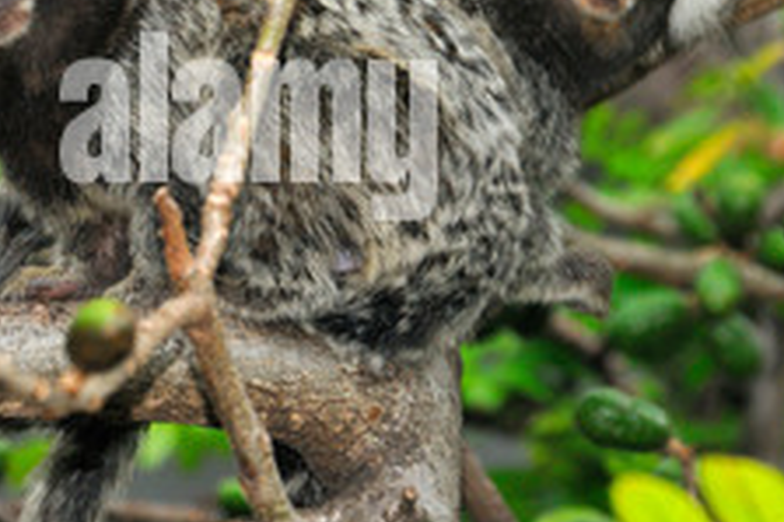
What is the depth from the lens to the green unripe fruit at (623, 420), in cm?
227.9
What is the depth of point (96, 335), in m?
1.161
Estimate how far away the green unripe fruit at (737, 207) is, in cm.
281.1
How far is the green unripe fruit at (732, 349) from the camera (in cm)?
283.0
